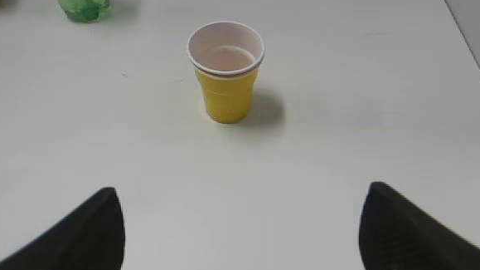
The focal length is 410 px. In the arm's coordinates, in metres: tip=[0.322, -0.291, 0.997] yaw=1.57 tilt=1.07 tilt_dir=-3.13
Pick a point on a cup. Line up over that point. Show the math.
Cup: pixel (225, 50)
Where the gripper would land: below the picture
Error right in the picture: about -0.017 m
Error up in the picture: about 0.254 m
Picture right, in the arm's axes = (cos(yaw), sin(yaw)) = (cos(1.57), sin(1.57)) = (0.001, 1.000)
Picture up, in the arm's axes = (-sin(yaw), cos(yaw)) = (-1.000, 0.001)
Move = error right * picture right + error up * picture up = -0.017 * (0.001, 1.000) + 0.254 * (-1.000, 0.001) = (-0.254, -0.017) m
Goal = tip + move = (0.322, -0.291) + (-0.254, -0.017) = (0.068, -0.308) m
Length of the move = sqrt((-0.254)^2 + (-0.017)^2) = 0.255 m
Lined up before the move (within 0.02 m)? 0.255 >= 0.02, so no
